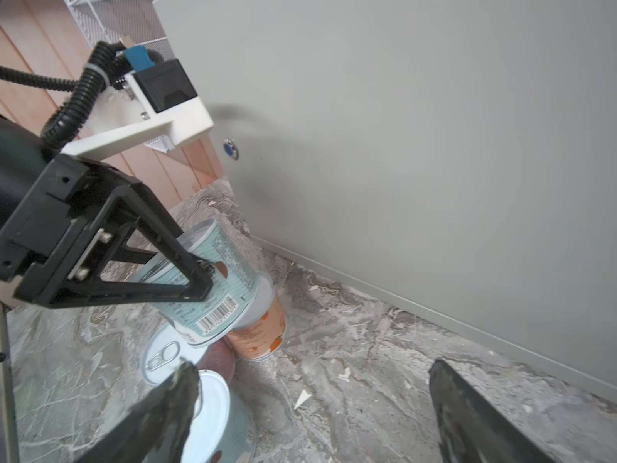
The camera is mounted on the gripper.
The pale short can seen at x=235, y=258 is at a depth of 20 cm.
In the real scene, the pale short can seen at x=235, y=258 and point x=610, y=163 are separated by 23 cm, point to point.
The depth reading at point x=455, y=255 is 22 cm.
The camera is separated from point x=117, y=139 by 16 cm.
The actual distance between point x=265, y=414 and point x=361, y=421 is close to 9 cm.
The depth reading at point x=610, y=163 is 13 cm.
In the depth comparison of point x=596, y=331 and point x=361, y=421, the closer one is point x=596, y=331.
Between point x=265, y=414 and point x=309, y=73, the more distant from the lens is point x=265, y=414.
